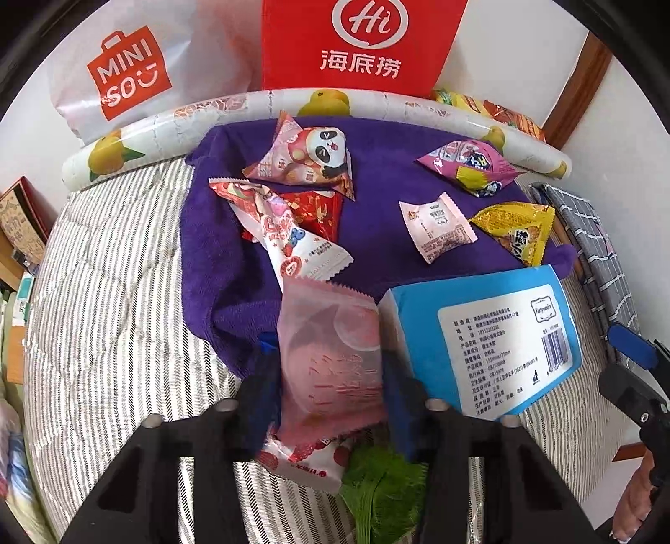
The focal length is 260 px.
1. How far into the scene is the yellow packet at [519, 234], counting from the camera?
Close to 7.6in.
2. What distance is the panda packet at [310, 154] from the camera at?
Looks like 7.1in.
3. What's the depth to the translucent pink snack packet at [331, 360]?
4.1in, roughly.
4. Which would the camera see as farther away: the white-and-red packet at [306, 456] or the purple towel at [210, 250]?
The purple towel, it's more distant.
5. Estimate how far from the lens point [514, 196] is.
The depth is 9.3in.
